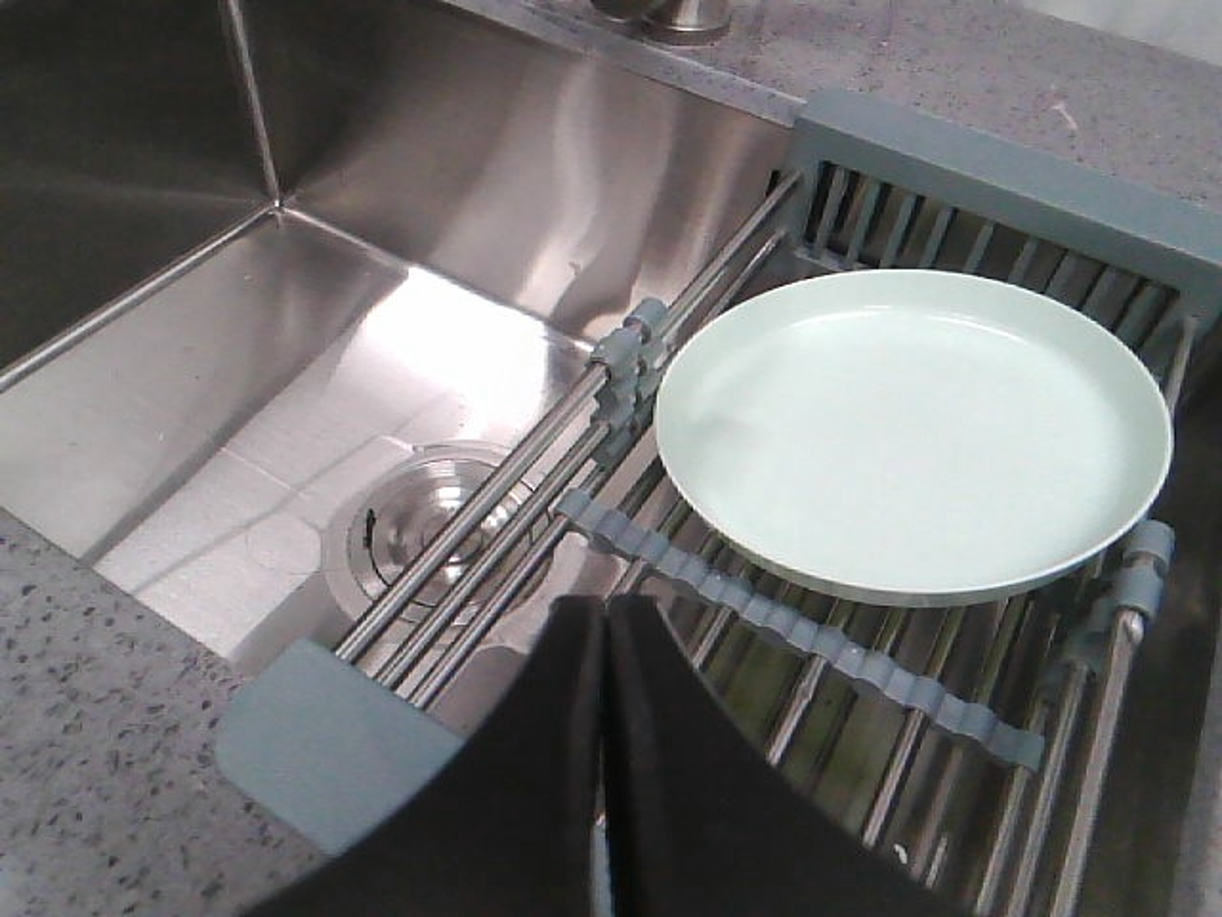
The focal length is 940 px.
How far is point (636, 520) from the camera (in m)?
0.338
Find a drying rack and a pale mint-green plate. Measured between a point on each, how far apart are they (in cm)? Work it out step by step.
Drying rack: pixel (993, 161), depth ≈ 38.3 cm
Pale mint-green plate: pixel (915, 426), depth ≈ 35.6 cm
Gap in the image plane ≈ 11.5 cm
Depth gap = 38.3 - 35.6 = 2.7 cm
Total distance = √(gap in the image plane² + depth gap²) = √(11.5² + 2.7²) = 11.8 cm
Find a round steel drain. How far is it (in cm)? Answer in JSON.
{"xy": [411, 526], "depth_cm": 48.7}
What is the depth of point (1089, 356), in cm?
34.5
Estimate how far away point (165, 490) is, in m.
0.491
